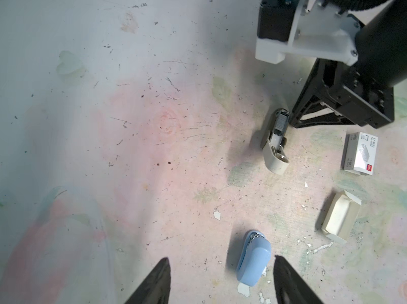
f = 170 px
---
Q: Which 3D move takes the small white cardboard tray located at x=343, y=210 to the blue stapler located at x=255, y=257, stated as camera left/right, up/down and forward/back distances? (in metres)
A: Left by 0.135 m / down by 0.042 m / back by 0.041 m.
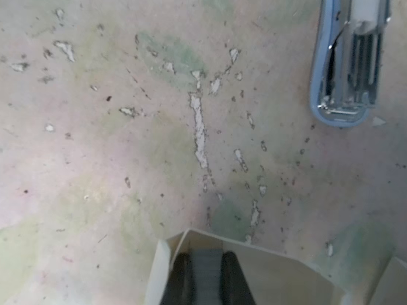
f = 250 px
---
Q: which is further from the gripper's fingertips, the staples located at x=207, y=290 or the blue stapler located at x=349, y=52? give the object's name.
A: The blue stapler.
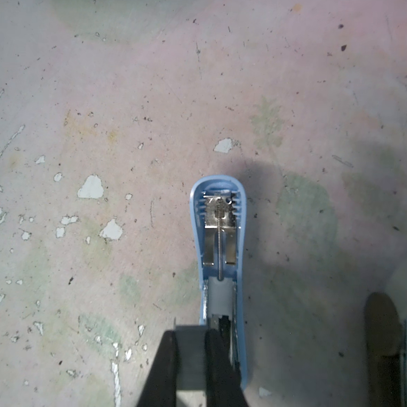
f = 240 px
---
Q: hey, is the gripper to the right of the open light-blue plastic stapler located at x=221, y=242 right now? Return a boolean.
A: False
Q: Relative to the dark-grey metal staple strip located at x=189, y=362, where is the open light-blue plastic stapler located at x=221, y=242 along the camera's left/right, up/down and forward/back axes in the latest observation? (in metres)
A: Right by 0.018 m / up by 0.034 m / forward by 0.046 m.
